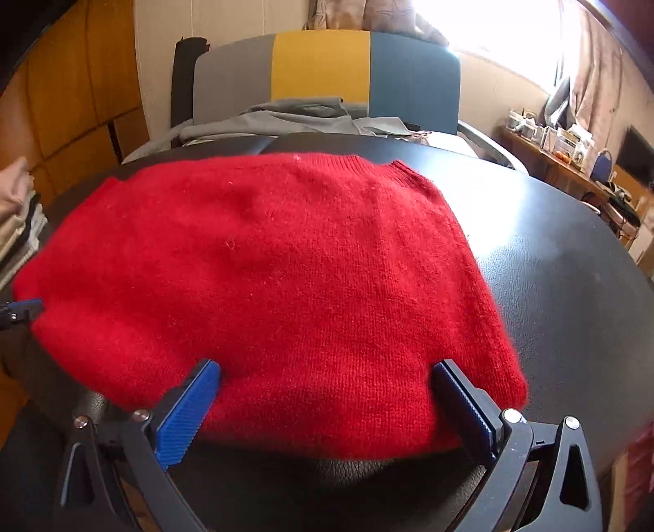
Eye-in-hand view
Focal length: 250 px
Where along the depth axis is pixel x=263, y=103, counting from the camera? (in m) Roughly 0.755 m
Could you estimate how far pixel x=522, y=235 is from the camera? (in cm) Roughly 23.0 cm
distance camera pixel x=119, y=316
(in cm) Roughly 11.5 cm
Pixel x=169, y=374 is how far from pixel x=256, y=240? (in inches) Roughly 3.6 in
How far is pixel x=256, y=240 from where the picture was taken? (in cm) Roughly 14.5 cm
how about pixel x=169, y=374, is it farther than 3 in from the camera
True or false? True
